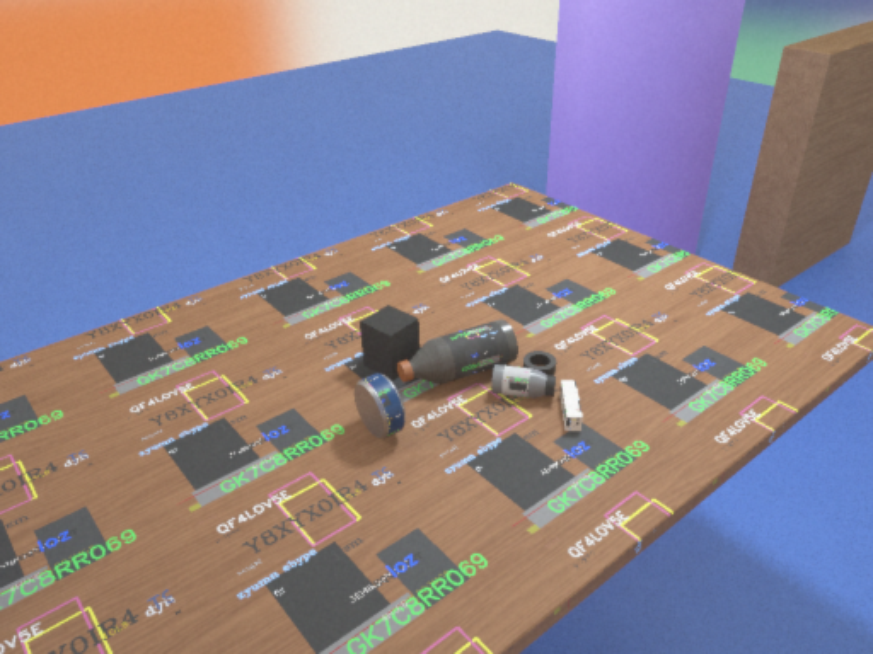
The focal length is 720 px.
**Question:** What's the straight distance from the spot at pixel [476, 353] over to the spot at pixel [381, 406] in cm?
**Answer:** 19.4

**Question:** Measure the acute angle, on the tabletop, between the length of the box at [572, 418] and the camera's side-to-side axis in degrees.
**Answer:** 87

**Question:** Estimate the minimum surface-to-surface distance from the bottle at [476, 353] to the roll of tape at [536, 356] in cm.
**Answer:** 1.0

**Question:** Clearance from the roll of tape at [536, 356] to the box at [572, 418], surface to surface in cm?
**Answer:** 3.9

